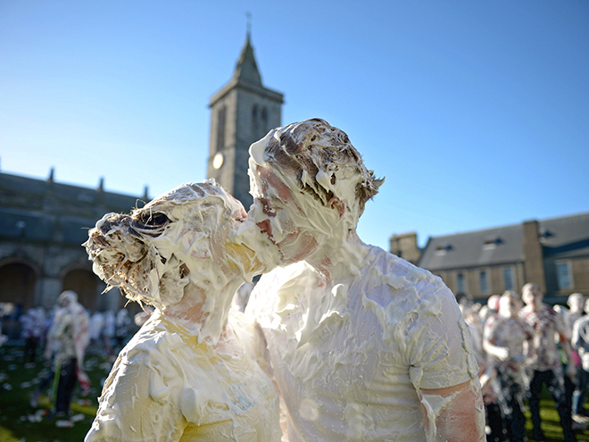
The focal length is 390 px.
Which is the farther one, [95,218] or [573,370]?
[95,218]

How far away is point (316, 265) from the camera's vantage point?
1.82m

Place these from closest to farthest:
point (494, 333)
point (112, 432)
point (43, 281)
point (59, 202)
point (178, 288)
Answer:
point (112, 432), point (178, 288), point (494, 333), point (43, 281), point (59, 202)

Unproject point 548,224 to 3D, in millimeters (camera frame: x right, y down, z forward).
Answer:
(19862, 277, 30288)

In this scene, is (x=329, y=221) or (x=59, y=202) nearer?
(x=329, y=221)

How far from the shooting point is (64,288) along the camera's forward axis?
30.3 metres

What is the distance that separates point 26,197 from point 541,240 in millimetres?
40857

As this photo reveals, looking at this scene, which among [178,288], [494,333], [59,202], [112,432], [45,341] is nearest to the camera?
[112,432]

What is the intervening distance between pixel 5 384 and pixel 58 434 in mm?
5931

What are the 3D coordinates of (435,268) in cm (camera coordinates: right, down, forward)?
(1175, 395, 3236)

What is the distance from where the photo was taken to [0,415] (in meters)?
7.96

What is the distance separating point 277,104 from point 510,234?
75.0 ft

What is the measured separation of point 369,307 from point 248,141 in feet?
108

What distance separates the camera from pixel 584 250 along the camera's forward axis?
87.6 ft

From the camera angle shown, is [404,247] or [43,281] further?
[404,247]

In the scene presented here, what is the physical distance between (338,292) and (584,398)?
9.99 meters

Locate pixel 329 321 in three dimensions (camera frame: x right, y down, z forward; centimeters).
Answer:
(16, 45, 171)

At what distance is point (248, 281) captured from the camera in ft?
5.48

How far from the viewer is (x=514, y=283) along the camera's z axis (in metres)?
28.5

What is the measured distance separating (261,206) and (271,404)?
0.86 m

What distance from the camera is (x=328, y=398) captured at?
65.0 inches

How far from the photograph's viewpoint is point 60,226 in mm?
29590

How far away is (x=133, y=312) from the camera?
28909 millimetres
